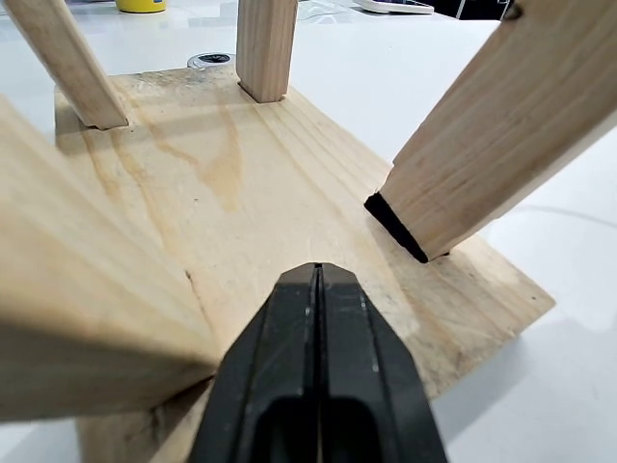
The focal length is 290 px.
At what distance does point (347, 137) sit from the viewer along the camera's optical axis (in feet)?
0.634

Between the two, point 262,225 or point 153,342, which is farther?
point 262,225

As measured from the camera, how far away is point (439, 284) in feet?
0.365

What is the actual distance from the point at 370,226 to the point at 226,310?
0.073 m

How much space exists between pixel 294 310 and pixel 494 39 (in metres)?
0.101

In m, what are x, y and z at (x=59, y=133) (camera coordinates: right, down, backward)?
(-0.141, -0.065, -0.160)

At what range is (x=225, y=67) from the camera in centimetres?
25.2

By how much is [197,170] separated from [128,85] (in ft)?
0.395

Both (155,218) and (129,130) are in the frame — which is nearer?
(155,218)

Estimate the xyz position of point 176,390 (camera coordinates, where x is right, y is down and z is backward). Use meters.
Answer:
(-0.038, 0.038, -0.081)

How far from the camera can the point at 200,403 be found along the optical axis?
8.2cm

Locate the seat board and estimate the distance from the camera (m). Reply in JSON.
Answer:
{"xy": [222, 164], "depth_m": 0.157}

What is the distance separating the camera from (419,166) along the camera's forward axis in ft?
0.382

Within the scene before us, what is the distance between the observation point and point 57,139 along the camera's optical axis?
0.515 ft

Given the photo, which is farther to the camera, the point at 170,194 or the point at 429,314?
the point at 170,194

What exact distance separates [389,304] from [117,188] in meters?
0.132

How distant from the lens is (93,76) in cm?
14.7

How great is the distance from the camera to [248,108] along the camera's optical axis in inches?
8.09
